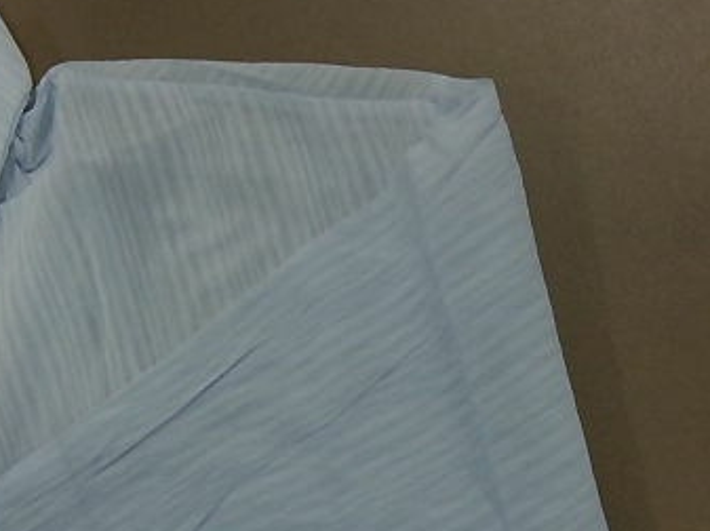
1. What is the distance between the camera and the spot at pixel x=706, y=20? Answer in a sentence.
The camera is separated from the spot at pixel x=706, y=20 by 31.2 cm.
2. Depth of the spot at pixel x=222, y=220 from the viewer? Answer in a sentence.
The spot at pixel x=222, y=220 has a depth from the camera of 34.2 cm.
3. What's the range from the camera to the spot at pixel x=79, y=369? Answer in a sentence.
The estimated depth of the spot at pixel x=79, y=369 from the camera is 34.5 cm.
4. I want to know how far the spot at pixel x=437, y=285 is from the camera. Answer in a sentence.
The camera sees the spot at pixel x=437, y=285 at a depth of 30.6 cm.
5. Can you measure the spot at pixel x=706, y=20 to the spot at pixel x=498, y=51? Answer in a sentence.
The straight-line distance between the spot at pixel x=706, y=20 and the spot at pixel x=498, y=51 is 6.6 cm.
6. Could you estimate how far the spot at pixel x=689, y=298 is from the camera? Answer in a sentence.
The estimated depth of the spot at pixel x=689, y=298 from the camera is 29.9 cm.
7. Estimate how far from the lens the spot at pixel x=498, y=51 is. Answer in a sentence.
The estimated depth of the spot at pixel x=498, y=51 from the camera is 32.8 cm.
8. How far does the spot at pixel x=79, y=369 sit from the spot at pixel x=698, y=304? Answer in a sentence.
The distance of the spot at pixel x=698, y=304 from the spot at pixel x=79, y=369 is about 21.0 cm.
